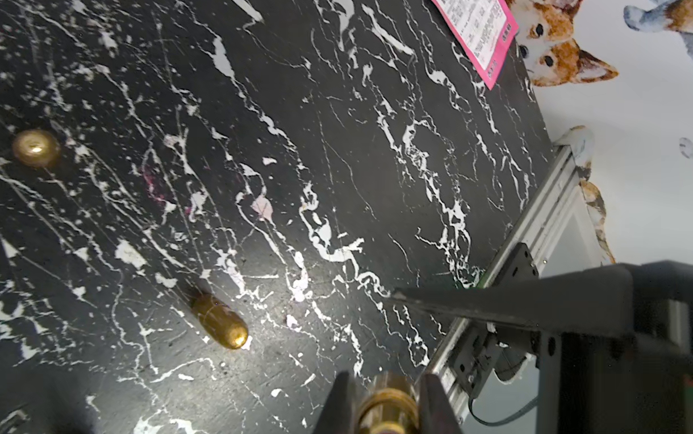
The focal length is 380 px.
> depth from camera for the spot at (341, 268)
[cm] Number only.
36.2
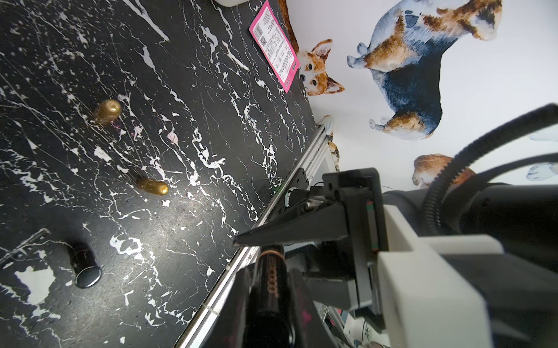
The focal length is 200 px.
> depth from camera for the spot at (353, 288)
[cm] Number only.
12.0
